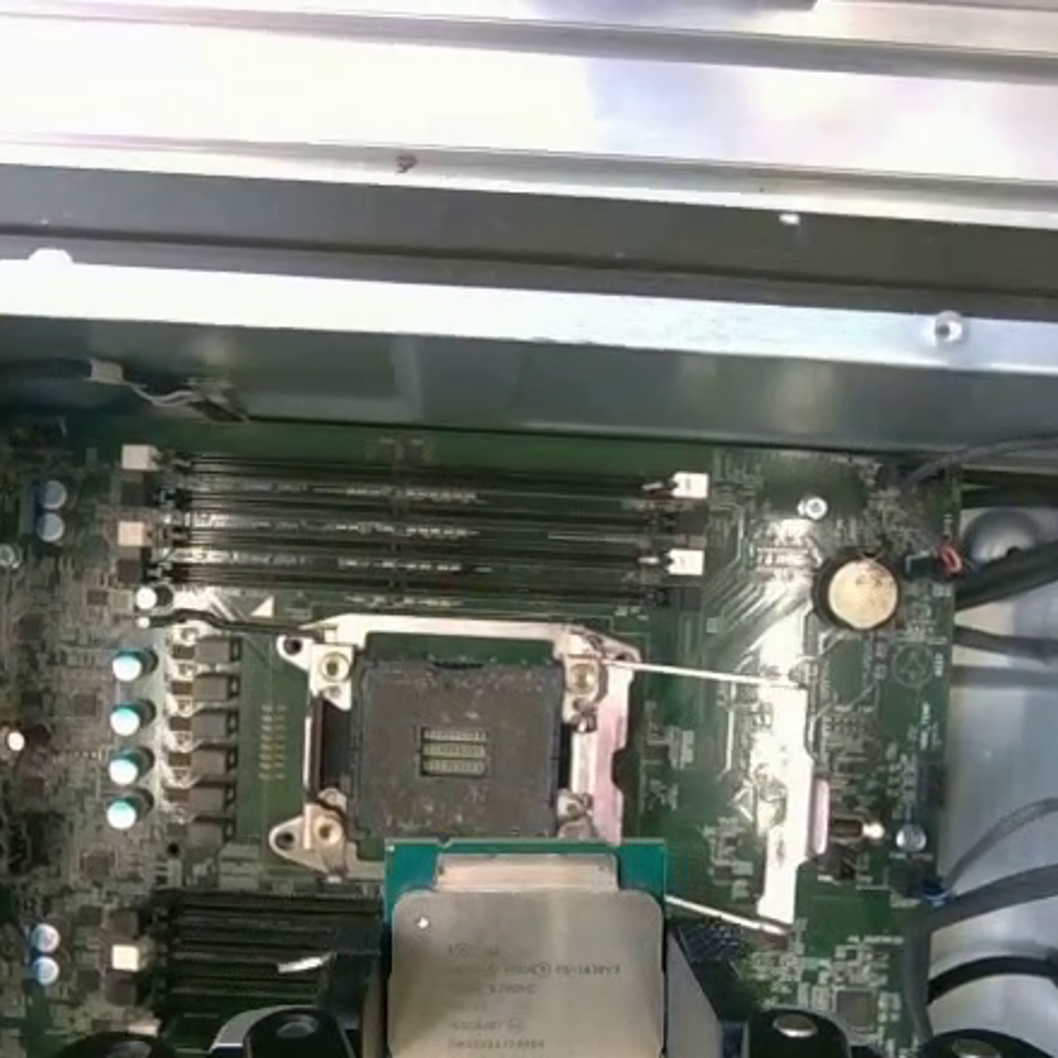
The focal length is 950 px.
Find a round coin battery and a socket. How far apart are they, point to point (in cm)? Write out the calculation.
Round coin battery: pixel (862, 590), depth ≈ 27.0 cm
Socket: pixel (450, 749), depth ≈ 27.1 cm
Difference in the image plane ≈ 12.6 cm
Depth difference = 27.1 - 27.0 = 0.1 cm
Total distance = √(difference in the image plane² + depth difference²) = √(12.6² + 0.1²) = 12.6 cm
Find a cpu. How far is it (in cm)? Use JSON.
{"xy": [520, 996], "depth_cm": 14.4}
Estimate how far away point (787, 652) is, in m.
0.276
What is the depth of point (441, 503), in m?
0.271
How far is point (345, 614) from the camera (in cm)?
27.1
